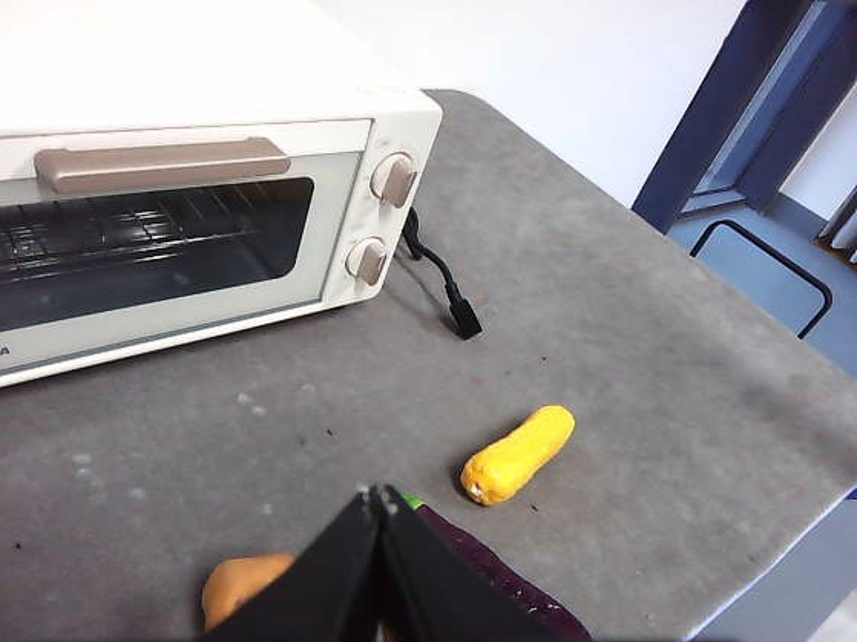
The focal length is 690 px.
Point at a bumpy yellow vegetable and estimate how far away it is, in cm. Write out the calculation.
Pixel: (500, 468)
Endpoints: (506, 435), (534, 474)
Apparent span = sqrt((534 - 506)^2 + (474 - 435)^2) = 48 px
True span ≈ 3.4 cm
Depth = focal length * true span / apparent span = 690 * 3.4 / 48 = 48.9 cm
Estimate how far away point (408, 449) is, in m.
0.53
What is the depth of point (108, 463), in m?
0.45
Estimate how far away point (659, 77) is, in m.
1.44
